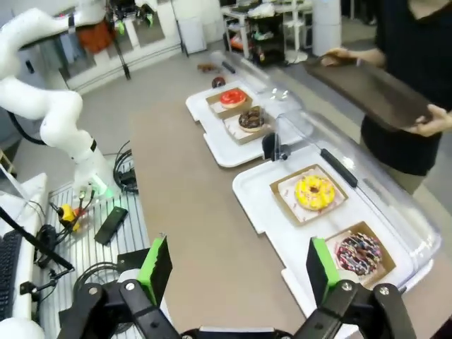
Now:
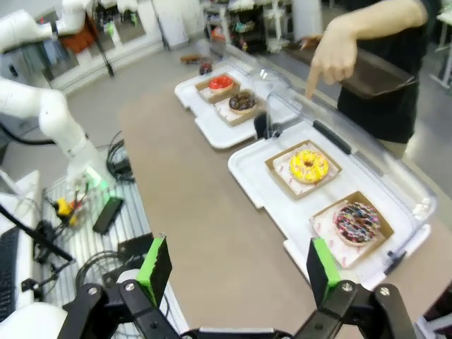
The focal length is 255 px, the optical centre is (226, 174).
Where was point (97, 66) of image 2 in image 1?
[114, 68]
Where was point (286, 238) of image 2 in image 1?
[285, 266]
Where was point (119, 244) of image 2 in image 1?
[119, 256]
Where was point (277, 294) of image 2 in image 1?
[270, 323]
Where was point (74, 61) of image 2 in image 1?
[91, 61]
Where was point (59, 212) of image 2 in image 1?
[63, 218]
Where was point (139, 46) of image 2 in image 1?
[156, 51]
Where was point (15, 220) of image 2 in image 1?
[15, 225]
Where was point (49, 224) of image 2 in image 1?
[52, 229]
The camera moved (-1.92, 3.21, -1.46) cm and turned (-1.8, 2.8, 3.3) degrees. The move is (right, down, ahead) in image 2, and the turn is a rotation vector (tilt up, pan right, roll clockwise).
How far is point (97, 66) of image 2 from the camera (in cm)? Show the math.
Same point in image 1: (114, 68)
Lens distortion: too large to triangulate
Depth ≈ 364.6 cm
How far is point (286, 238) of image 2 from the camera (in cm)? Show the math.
Same point in image 1: (285, 266)
Lens distortion: too large to triangulate
Depth ≈ 50.3 cm
